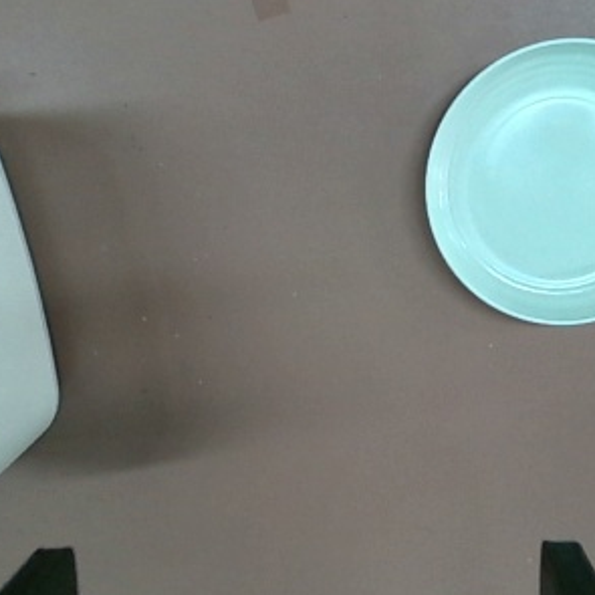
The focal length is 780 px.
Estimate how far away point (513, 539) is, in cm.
62.5
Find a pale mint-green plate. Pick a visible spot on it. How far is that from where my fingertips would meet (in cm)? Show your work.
Where the fingertips would meet: at (314, 562), depth ≈ 16.4 cm
Pale mint-green plate: at (569, 158), depth ≈ 56.1 cm
Ahead = object depth − fingertip depth = 56.1 − 16.4 = 39.7 cm
Right of the fingertips ≈ 15.8 cm
Down from the fingertips ≈ -14.0 cm
Straight-line distance = √(ahead² + right² + down²) = √(39.7² + 15.8² + (-14.0)²) = 45.0 cm
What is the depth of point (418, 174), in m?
0.569
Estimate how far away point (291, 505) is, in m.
0.622
